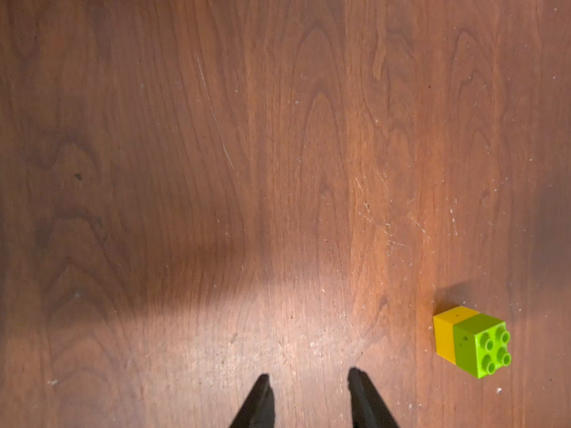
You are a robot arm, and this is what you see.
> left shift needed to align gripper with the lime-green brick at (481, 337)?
no
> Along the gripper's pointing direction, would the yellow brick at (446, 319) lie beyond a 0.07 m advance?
yes
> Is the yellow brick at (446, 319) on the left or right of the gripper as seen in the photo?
right
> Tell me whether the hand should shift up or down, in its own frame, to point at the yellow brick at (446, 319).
down
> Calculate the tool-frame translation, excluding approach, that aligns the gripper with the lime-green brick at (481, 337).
right 0.118 m; down 0.059 m
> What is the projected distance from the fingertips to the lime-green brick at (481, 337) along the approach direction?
0.069 m
